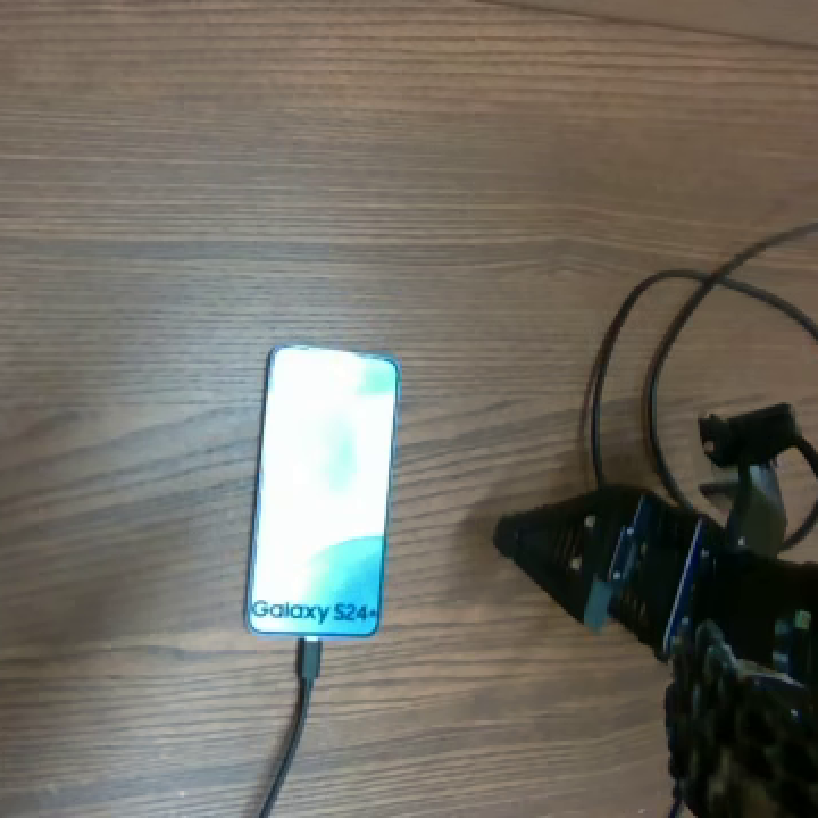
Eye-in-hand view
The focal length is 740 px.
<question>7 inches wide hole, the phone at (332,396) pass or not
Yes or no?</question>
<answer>yes</answer>
